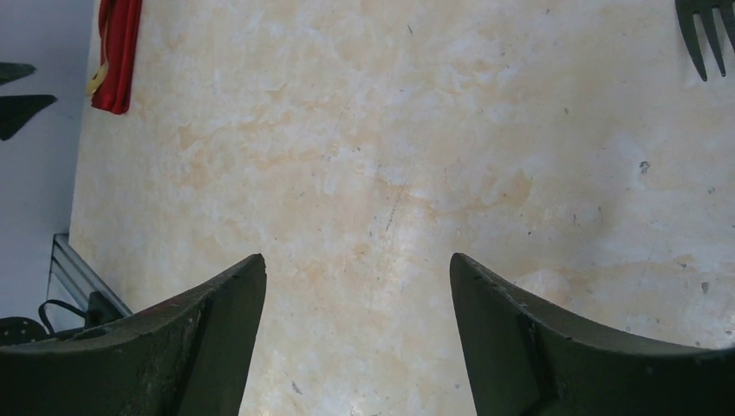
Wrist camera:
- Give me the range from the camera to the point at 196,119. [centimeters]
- Maybe 39.2 centimeters.
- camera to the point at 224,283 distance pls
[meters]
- The point at 224,283 sits about 0.107 meters away.
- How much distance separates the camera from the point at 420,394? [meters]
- That's 0.236 meters.
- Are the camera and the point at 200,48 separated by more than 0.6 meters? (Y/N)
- N.
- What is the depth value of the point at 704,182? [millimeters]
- Approximately 158 millimeters.
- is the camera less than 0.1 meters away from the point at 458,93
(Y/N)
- N.
